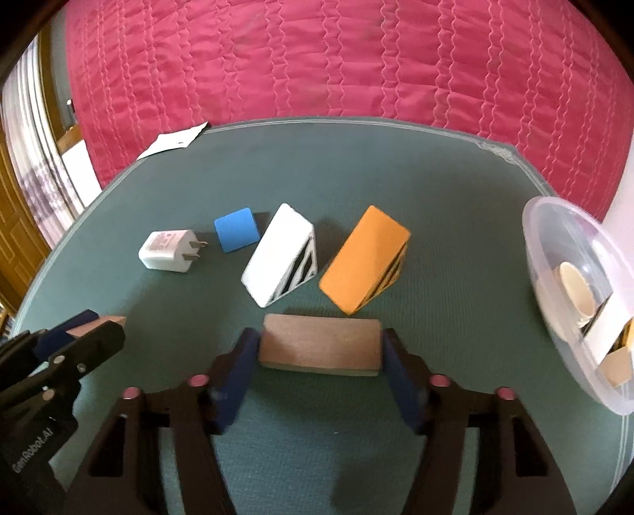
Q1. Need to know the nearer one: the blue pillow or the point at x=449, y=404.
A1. I can't tell, because I don't see any blue pillow.

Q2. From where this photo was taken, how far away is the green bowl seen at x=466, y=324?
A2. I can't answer that: there isn't a green bowl in the photo.

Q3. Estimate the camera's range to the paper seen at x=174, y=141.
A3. Roughly 38.7 centimetres.

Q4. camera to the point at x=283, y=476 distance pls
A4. Around 8.2 centimetres.

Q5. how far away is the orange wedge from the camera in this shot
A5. Somewhere near 13.3 centimetres.

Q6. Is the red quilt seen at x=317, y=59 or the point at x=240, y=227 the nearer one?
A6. The point at x=240, y=227 is closest.

